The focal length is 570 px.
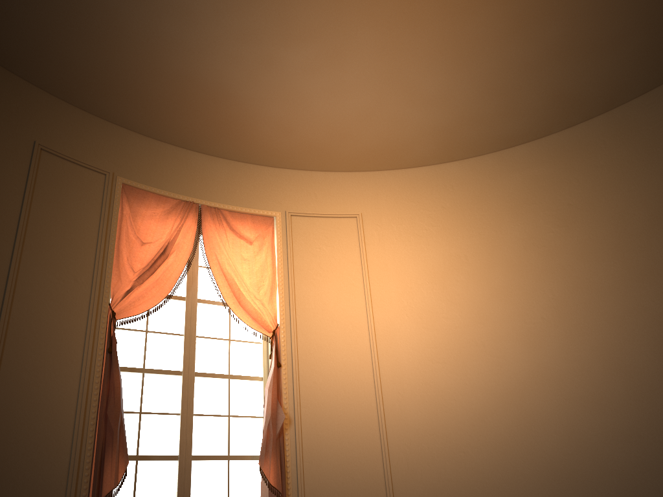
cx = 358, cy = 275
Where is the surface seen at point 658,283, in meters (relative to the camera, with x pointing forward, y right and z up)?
(4.41, 2.31, -0.07)

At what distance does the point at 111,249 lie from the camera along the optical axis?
4.22m

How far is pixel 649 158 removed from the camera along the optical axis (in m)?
4.76

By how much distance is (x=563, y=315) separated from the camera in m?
4.66

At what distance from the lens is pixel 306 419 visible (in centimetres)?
439

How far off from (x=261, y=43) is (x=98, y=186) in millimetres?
1631

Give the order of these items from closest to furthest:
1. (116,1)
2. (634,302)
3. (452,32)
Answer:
(116,1), (452,32), (634,302)

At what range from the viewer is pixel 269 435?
4.17 metres

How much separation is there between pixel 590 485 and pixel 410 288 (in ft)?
6.71

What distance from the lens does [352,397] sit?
14.9 ft

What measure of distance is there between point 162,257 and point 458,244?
8.28ft

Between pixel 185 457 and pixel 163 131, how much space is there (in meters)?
2.63

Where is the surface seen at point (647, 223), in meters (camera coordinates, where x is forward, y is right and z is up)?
(4.60, 2.32, 0.41)

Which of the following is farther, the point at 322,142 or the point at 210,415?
the point at 322,142

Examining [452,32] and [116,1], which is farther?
[452,32]

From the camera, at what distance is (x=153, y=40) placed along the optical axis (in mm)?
3993

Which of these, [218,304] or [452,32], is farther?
[218,304]

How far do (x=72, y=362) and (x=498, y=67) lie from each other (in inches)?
148

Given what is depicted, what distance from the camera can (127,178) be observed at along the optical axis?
4564 millimetres

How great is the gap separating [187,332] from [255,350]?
1.90 feet

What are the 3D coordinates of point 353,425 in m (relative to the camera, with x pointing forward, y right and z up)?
(4.45, -0.04, -1.17)

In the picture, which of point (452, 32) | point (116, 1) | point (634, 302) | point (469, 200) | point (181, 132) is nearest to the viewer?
point (116, 1)

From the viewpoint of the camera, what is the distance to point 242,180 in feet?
17.0
